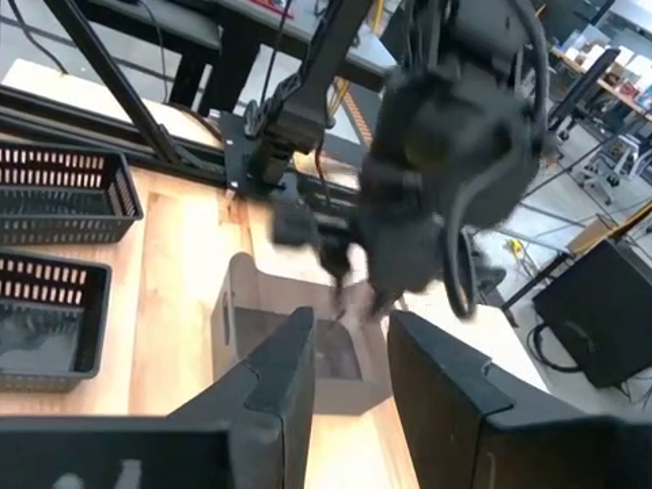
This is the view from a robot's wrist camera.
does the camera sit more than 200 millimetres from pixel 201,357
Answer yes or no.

Yes.

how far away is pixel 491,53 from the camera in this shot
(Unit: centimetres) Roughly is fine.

29

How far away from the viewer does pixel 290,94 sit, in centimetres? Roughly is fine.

56

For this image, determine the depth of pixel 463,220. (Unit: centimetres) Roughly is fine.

28

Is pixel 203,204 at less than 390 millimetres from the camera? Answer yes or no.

No.

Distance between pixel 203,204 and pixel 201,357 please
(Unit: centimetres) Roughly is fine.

24

